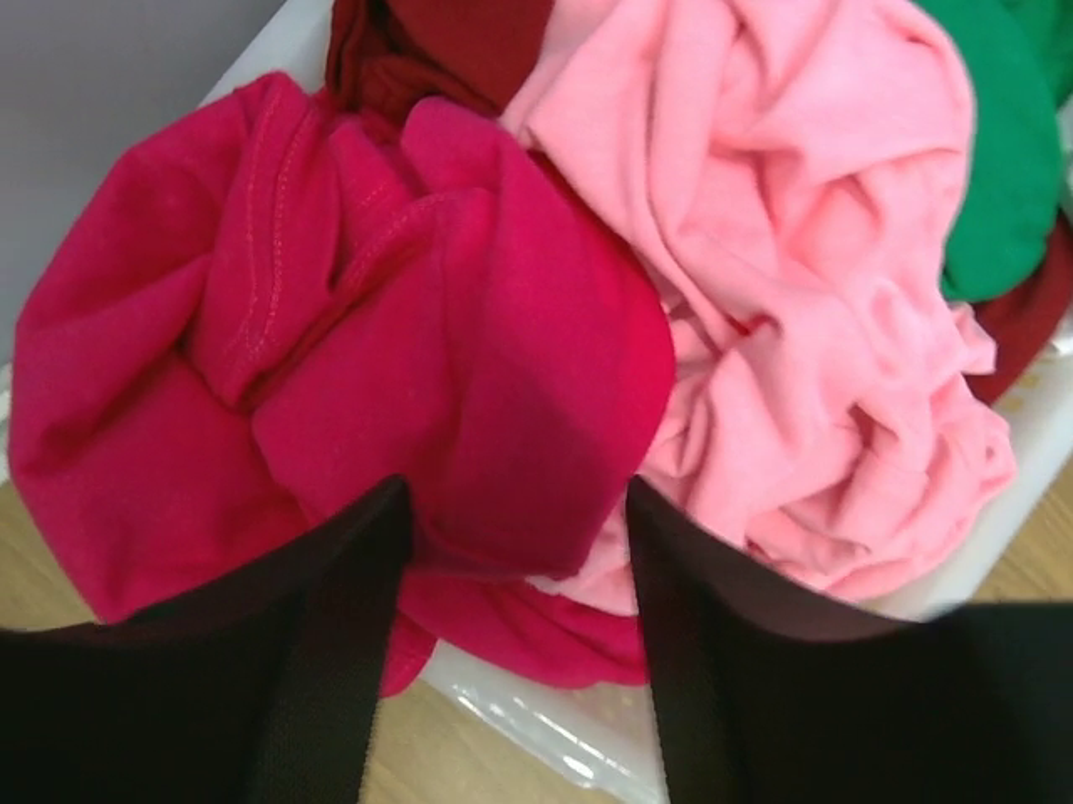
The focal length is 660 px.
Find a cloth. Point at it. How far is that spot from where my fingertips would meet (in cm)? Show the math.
Where the fingertips would meet: at (512, 492), depth ≈ 14.9 cm
Cloth: at (295, 305), depth ≈ 16.2 cm
Forward = object depth - fingertip depth = 16.2 - 14.9 = 1.3 cm
Right of the fingertips ≈ -5.4 cm
Down from the fingertips ≈ -4.5 cm
Straight-line distance = sqrt(forward^2 + right^2 + down^2) = sqrt(1.3^2 + (-5.4)^2 + (-4.5)^2) = 7.1 cm
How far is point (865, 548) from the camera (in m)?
0.18
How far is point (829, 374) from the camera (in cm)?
16.3
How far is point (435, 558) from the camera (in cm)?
15.7
